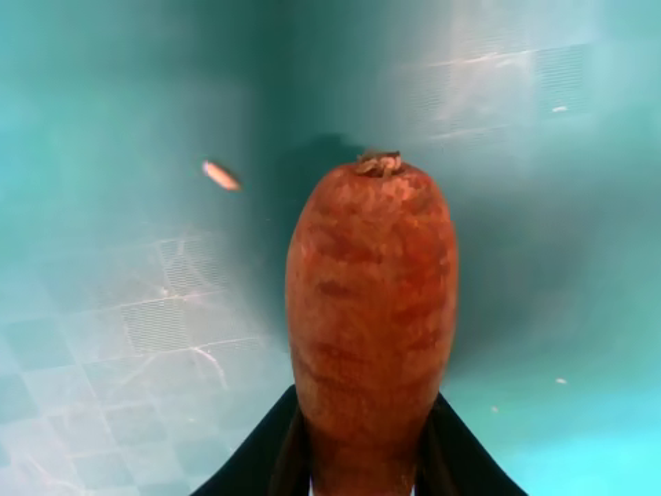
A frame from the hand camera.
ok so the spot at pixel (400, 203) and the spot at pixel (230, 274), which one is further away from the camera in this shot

The spot at pixel (230, 274)

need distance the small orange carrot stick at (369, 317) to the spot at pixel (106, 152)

0.060 metres

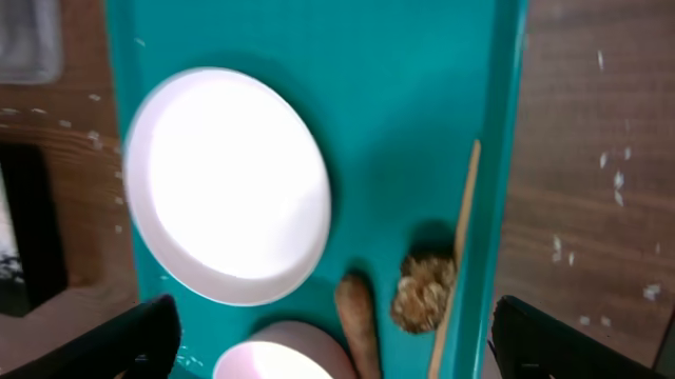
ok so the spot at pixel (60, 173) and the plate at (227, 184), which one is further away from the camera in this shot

The spot at pixel (60, 173)

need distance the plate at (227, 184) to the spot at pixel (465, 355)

0.224 metres

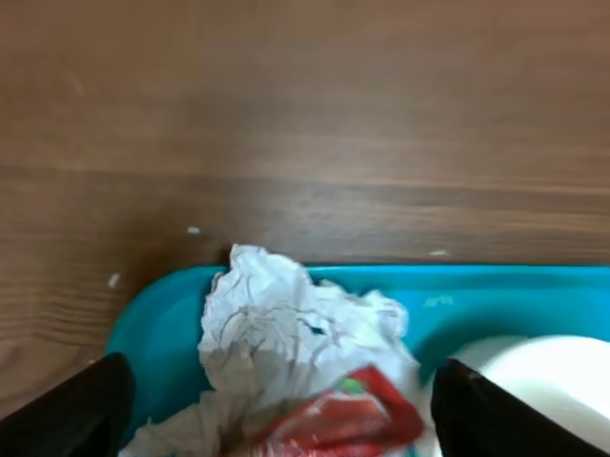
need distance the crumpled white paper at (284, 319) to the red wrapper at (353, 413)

0.057 metres

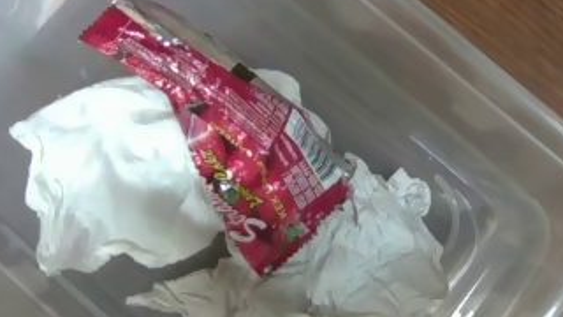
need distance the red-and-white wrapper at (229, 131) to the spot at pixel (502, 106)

0.122 metres

